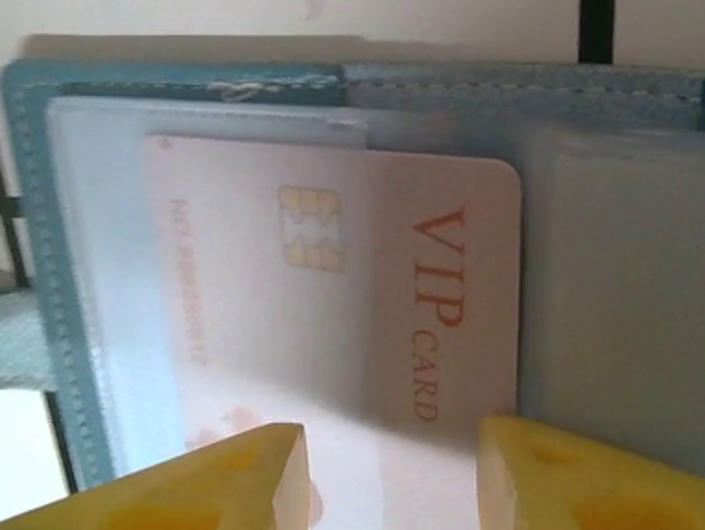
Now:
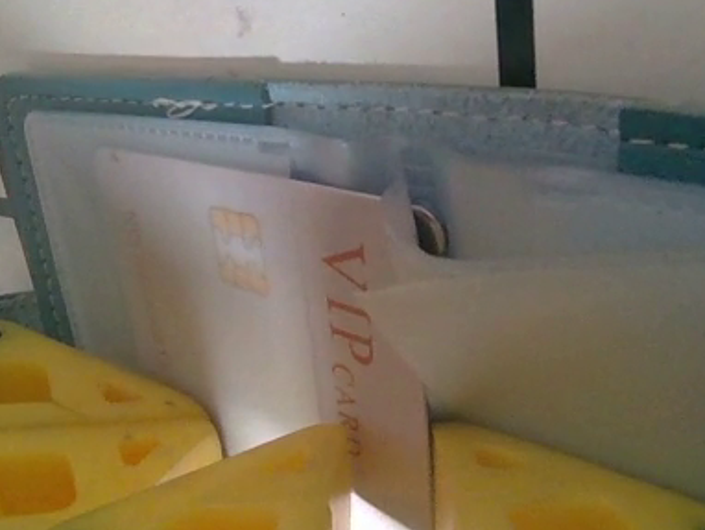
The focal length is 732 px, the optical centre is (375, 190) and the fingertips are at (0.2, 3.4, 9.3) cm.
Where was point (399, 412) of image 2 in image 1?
[485, 372]
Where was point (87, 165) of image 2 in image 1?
[125, 152]
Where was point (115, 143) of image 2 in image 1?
[160, 128]
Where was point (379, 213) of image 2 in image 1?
[485, 174]
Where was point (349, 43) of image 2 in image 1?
[427, 25]
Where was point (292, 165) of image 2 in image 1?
[369, 141]
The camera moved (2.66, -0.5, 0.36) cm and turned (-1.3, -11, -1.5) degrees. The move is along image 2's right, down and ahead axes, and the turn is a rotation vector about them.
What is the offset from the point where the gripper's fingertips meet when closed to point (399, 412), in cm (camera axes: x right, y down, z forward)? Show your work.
Match in image 1: (485, 372)
Lens distortion: small
Corrected for the turn = (485, 372) rotated by (1.3, 11, 1.5) degrees = (629, 368)
Parallax in x = 629 - 399 = 230 px
Pixels from centre = 629 - 375 = 254 px
Depth = (focal length * move right - pixels from centre * move ahead) / parallax = (732 * 2.66 - 254 * 0.36) / 230 = (1947.12 - 91.44) / 230 = 1855.68 / 230 = 8.1 cm
Right of the camera = (x - centre x) * depth / focal length = (399 - 375) * 8.1 / 732 = 0.3 cm
Down from the camera = (y - centre y) * depth / focal length = (412 - 190) * 8.1 / 732 = 2.5 cm
Offset = (right, down, depth) - fingertips = (0.3, 2.5, 8.1) - (0.2, 3.4, 9.3) = (0.1, -0.9, -1.2) cm
Is that point where the fingertips would close? maybe
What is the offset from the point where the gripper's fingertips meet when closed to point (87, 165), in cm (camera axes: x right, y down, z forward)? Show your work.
Match in image 1: (125, 152)
Lens distortion: small
Corrected for the turn = (125, 152) rotated by (1.3, 11, 1.5) degrees = (275, 133)
Parallax in x = 275 - 87 = 188 px
Pixels from centre = 275 - 375 = -100 px
Depth = (focal length * move right - pixels from centre * move ahead) / parallax = (732 * 2.66 - (-100) * 0.36) / 188 = (1947.12 - (-36)) / 188 = 1983.12 / 188 = 10.5 cm
Right of the camera = (x - centre x) * depth / focal length = (87 - 375) * 10.5 / 732 = -4.1 cm
Down from the camera = (y - centre y) * depth / focal length = (165 - 190) * 10.5 / 732 = -0.4 cm
Offset = (right, down, depth) - fingertips = (-4.1, -0.4, 10.5) - (0.2, 3.4, 9.3) = (-4.3, -3.8, 1.2) cm
Is that point where the fingertips would close? no
